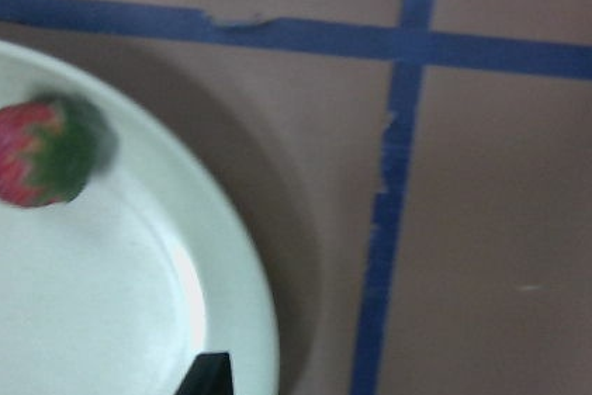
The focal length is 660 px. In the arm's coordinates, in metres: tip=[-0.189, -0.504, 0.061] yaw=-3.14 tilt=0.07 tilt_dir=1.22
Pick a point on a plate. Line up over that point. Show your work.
Plate: at (68, 315)
Where the gripper would land: (424, 277)
Offset right in the picture: about -0.123 m
Offset up in the picture: about -0.014 m
Picture right, in the arm's axes = (cos(yaw), sin(yaw)) = (cos(-3.14), sin(-3.14)) = (-1.000, -0.002)
Picture up, in the arm's axes = (-sin(yaw), cos(yaw)) = (0.002, -1.000)
Move = offset right * picture right + offset up * picture up = -0.123 * (-1.000, -0.002) + (-0.014) * (0.002, -1.000) = (0.123, 0.014) m
Target = tip + move = (-0.189, -0.504) + (0.123, 0.014) = (-0.066, -0.490) m
Distance to move = sqrt(0.123^2 + 0.014^2) = 0.124 m
Already lined up (within 0.02 m)? 0.124 >= 0.02, so no
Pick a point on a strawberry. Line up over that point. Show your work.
Strawberry: at (40, 149)
Where the gripper would land: (424, 277)
Offset right in the picture: about -0.109 m
Offset up in the picture: about 0.048 m
Picture right, in the arm's axes = (cos(yaw), sin(yaw)) = (cos(-3.14), sin(-3.14)) = (-1.000, -0.002)
Picture up, in the arm's axes = (-sin(yaw), cos(yaw)) = (0.002, -1.000)
Move = offset right * picture right + offset up * picture up = -0.109 * (-1.000, -0.002) + 0.048 * (0.002, -1.000) = (0.109, -0.048) m
Target = tip + move = (-0.189, -0.504) + (0.109, -0.048) = (-0.080, -0.552) m
Distance to move = sqrt(0.109^2 + (-0.048)^2) = 0.119 m
Already lined up (within 0.02 m)? 0.119 >= 0.02, so no
